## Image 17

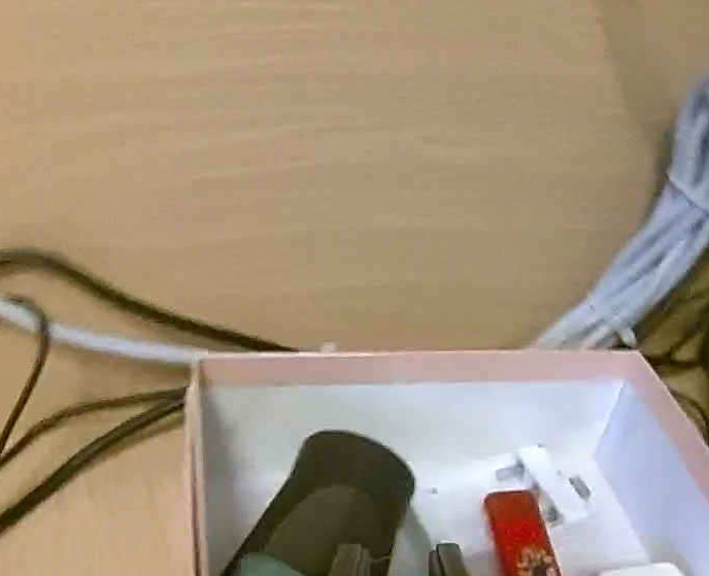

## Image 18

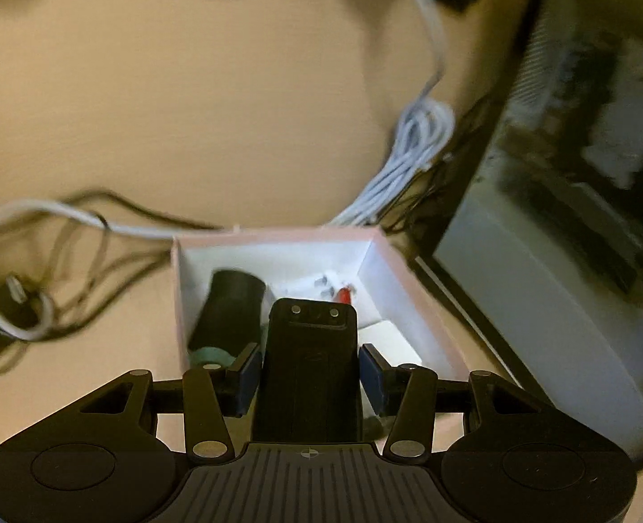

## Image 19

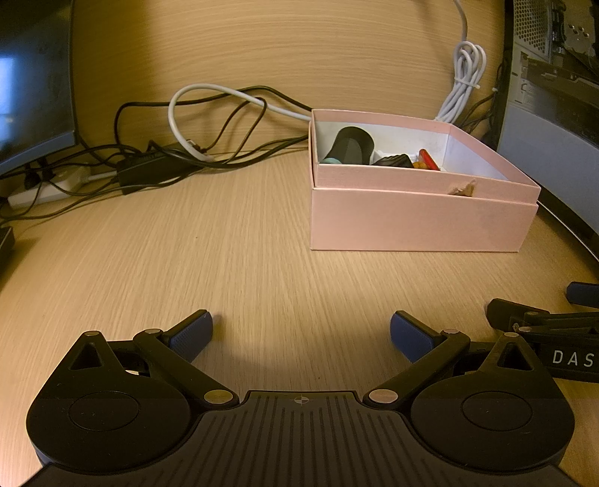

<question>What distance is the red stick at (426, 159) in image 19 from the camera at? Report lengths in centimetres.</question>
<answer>29.1</answer>
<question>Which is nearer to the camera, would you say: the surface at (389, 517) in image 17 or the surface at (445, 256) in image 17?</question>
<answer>surface at (389, 517) in image 17</answer>
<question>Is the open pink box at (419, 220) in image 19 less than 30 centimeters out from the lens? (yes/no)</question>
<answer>Yes.</answer>
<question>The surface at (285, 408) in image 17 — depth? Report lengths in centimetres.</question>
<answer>30.2</answer>
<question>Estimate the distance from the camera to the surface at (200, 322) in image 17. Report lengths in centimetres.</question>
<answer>32.8</answer>
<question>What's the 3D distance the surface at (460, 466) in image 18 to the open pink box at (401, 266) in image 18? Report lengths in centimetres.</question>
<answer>24.1</answer>
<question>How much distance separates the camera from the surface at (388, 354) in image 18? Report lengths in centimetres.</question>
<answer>26.6</answer>
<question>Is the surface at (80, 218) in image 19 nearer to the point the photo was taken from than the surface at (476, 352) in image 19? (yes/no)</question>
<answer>No.</answer>
